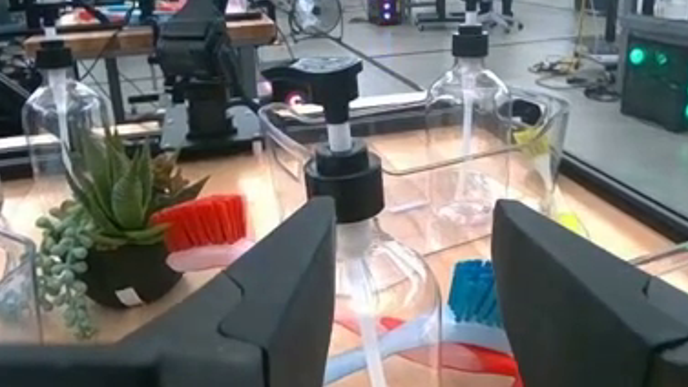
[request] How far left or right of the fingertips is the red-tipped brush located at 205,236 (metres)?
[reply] About 0.110 metres to the left.
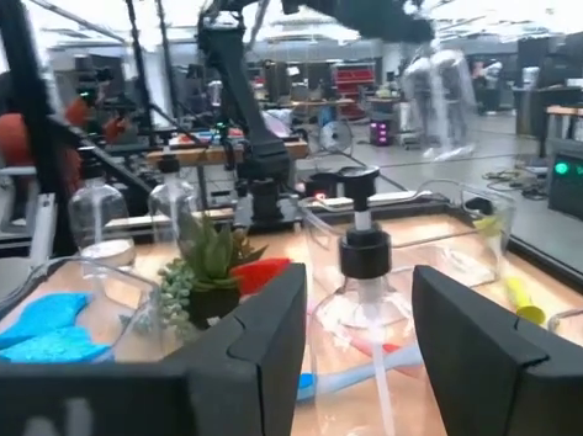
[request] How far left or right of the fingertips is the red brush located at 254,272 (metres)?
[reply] About 0.077 metres to the left.
